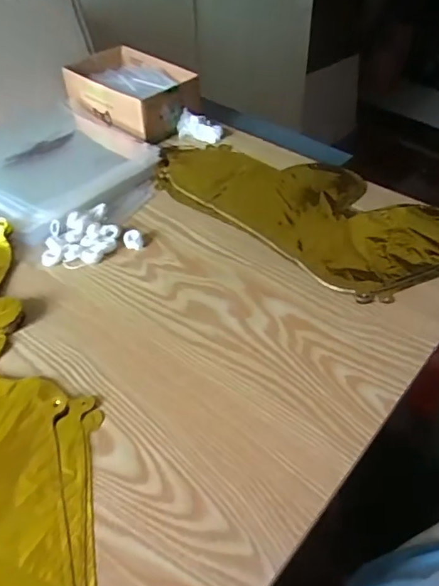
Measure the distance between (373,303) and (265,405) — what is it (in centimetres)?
18.2

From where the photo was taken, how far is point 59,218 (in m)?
0.622

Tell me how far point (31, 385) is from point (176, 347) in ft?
0.442

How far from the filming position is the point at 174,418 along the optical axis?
43.5 cm

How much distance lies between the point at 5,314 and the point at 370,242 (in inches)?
16.46

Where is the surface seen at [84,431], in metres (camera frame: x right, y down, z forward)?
(-0.113, 0.117, 0.428)

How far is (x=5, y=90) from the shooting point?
1.044 meters

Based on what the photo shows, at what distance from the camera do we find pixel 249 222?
0.647m

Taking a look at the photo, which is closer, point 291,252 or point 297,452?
point 297,452

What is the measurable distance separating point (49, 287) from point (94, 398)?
0.161 meters

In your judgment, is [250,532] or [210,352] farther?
[210,352]

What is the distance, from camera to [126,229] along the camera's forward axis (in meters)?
0.626

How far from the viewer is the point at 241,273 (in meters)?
0.574

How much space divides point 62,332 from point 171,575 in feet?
0.855

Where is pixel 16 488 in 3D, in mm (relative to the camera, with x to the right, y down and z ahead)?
(-155, 150, 390)

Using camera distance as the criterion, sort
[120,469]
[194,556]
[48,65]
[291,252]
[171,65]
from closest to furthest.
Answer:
1. [194,556]
2. [120,469]
3. [291,252]
4. [171,65]
5. [48,65]

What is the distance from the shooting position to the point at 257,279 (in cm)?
56.8

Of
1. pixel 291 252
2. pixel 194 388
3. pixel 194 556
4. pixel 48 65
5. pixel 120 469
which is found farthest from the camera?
pixel 48 65

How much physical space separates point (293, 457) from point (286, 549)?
2.94 inches

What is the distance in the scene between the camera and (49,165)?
0.711 m

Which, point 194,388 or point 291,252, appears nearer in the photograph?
point 194,388

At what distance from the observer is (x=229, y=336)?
510mm

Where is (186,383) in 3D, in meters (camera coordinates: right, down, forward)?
(-0.030, 0.084, 0.465)
